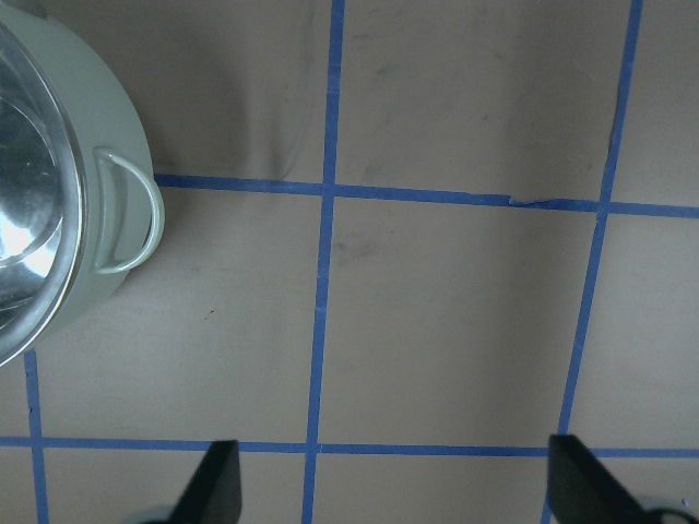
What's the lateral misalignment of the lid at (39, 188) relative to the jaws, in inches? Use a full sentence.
To line the gripper up with the lid at (39, 188), it needs to move 9.4in to the left.
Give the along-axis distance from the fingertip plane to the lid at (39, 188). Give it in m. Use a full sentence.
Projected onto the approach axis, the distance from the fingertips to the lid at (39, 188) comes to 0.213m.
